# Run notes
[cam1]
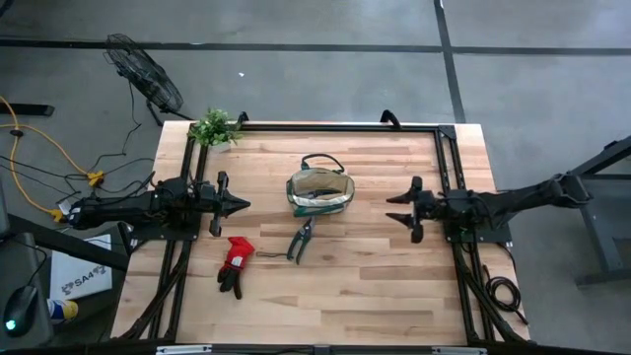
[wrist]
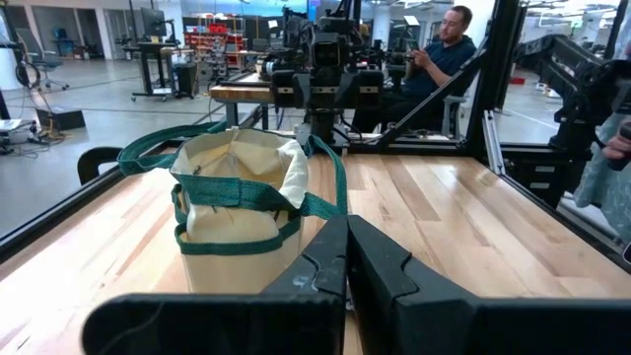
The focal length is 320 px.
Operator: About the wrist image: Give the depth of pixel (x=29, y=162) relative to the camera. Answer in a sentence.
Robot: The depth is 97.6 inches.
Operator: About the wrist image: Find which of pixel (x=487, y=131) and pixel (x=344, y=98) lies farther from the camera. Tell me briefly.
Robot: Probably pixel (x=487, y=131).
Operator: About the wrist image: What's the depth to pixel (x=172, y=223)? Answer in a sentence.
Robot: Its depth is about 18.2 inches.
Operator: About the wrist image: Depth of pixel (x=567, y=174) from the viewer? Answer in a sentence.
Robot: It's roughly 29.2 inches from the lens.
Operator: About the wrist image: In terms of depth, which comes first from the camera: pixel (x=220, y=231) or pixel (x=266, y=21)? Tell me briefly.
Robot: Pixel (x=220, y=231), by the look of it.
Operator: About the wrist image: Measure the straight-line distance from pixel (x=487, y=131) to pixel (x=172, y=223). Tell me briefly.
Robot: About 25.9 inches apart.
